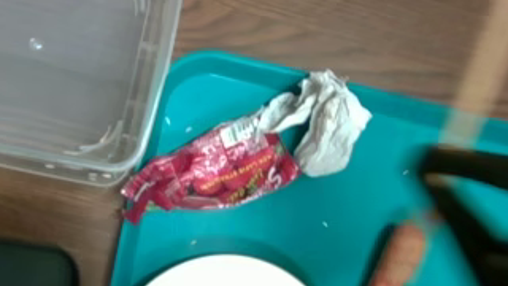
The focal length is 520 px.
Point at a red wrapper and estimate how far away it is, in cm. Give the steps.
Pixel: (235, 166)
Edges: (130, 207), (281, 143)
Size in the image = sqrt((281 - 130)^2 + (207 - 143)^2) = 164 px
Real size: about 12.5 cm
Distance = focal length * real size / size in the image = 520 * 12.5 / 164 = 39.6 cm
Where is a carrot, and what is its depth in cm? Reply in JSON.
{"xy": [400, 258], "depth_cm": 40.4}
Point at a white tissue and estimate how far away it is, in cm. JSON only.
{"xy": [327, 102], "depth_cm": 36.8}
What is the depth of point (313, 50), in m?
0.428
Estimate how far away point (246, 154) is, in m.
0.398
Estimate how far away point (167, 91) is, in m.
0.406
